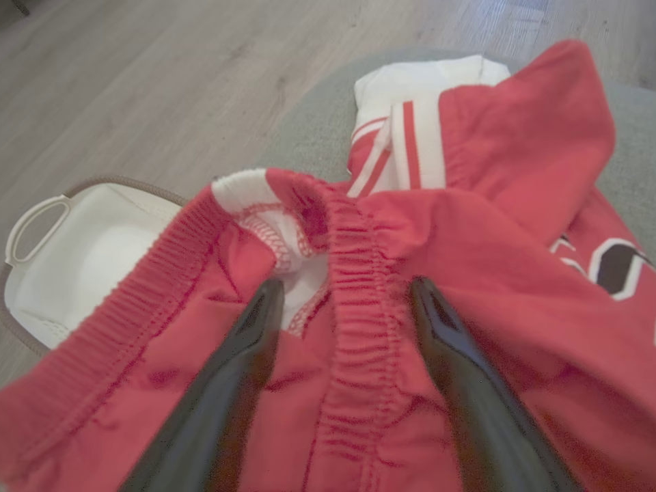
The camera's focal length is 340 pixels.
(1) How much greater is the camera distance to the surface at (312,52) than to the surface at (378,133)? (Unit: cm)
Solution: approximately 72.5 centimeters
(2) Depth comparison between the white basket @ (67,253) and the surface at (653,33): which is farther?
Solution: the surface at (653,33)
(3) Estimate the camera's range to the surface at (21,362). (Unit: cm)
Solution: approximately 57.8 centimeters
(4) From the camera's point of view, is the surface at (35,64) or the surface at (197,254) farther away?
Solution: the surface at (35,64)
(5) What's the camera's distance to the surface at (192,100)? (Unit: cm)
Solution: approximately 83.6 centimeters
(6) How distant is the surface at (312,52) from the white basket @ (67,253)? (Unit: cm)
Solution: approximately 71.0 centimeters
